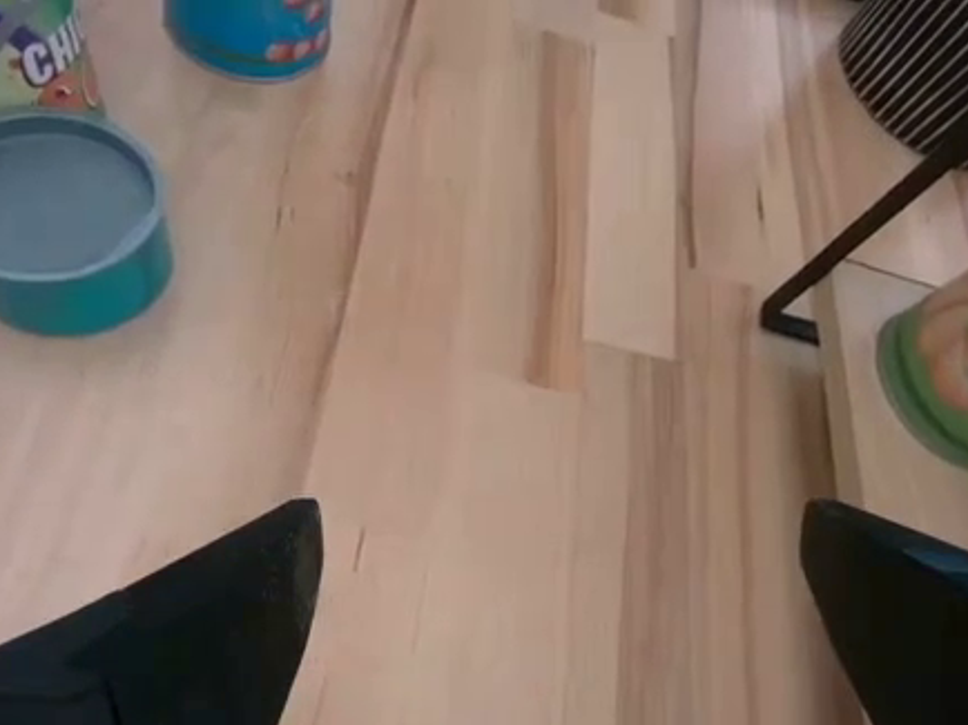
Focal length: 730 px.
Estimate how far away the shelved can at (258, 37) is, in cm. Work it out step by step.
Actual size: about 6.2 cm
Opposite edges: (172, 37), (328, 37)
Size in pixels = 328 - 172 = 156 px
Depth = focal length * actual size / size in pixels = 730 * 6.2 / 156 = 29.0 cm
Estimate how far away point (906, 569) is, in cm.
8.3
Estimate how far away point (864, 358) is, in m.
0.274
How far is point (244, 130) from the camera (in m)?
0.286
